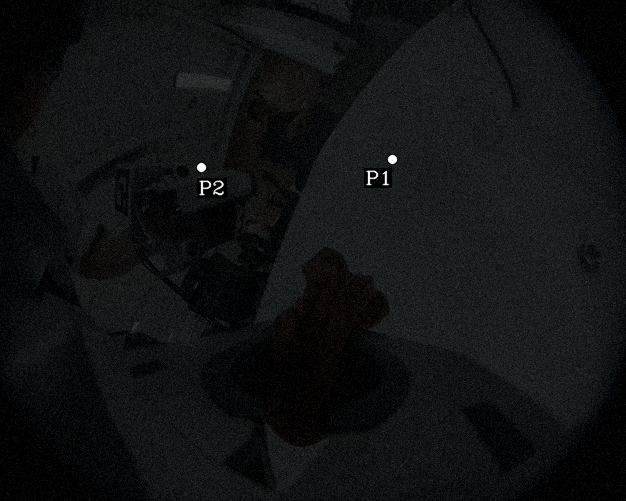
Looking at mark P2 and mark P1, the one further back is mark P2.
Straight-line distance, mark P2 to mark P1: 134.5 inches.
